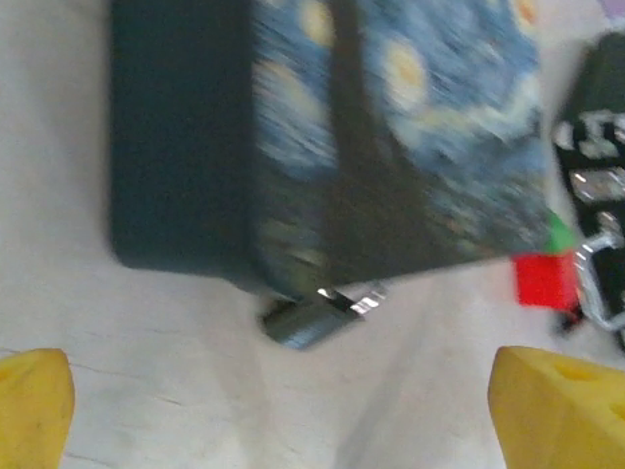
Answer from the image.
In the camera image, if the gripper moves a little to the right, is it moving toward or away from the small red-and-green block at pixel (546, 278)?
Options: toward | away from
Answer: toward
Looking at a transparency of this image from its reverse side, is the small red-and-green block at pixel (546, 278) to the left or right?
Options: left | right
Answer: left
